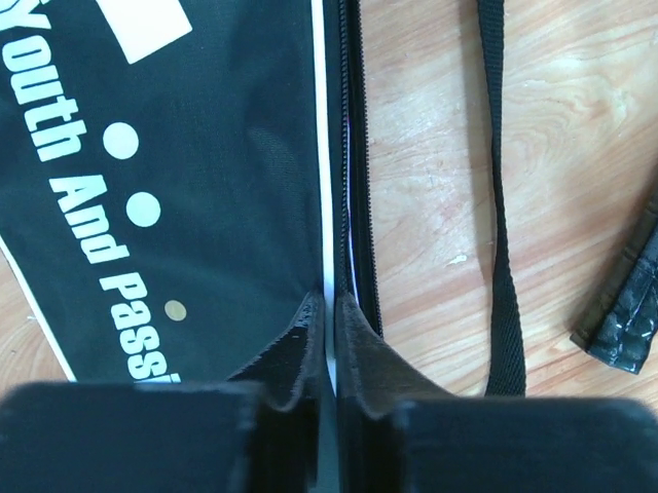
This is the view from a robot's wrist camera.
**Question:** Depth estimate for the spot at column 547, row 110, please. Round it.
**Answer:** 18 centimetres.

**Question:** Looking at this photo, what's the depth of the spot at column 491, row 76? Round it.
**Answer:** 18 centimetres.

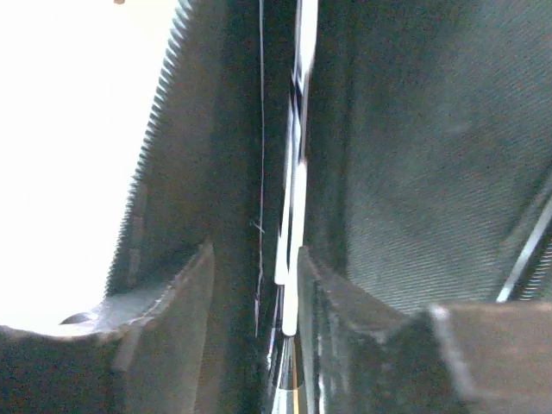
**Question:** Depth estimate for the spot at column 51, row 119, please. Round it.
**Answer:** 68 centimetres.

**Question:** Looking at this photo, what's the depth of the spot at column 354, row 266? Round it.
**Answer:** 21 centimetres.

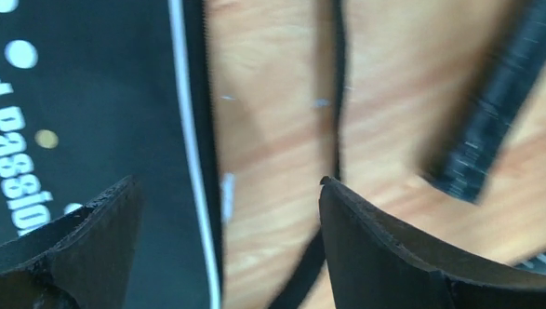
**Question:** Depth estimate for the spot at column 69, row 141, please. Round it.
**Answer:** 17 centimetres.

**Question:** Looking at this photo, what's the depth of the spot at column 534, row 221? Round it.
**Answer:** 24 centimetres.

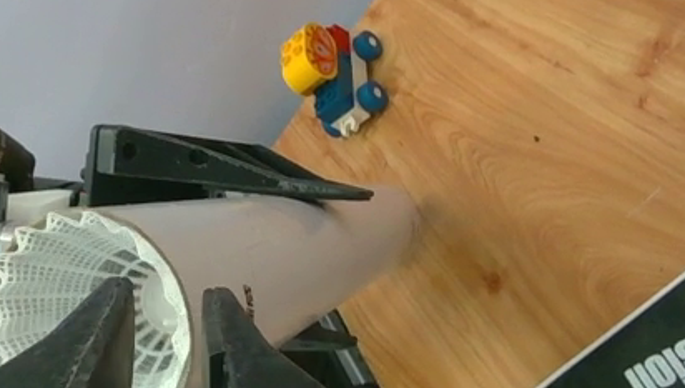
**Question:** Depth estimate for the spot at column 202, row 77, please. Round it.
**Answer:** 76 centimetres.

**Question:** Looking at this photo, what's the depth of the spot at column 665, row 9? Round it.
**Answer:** 49 centimetres.

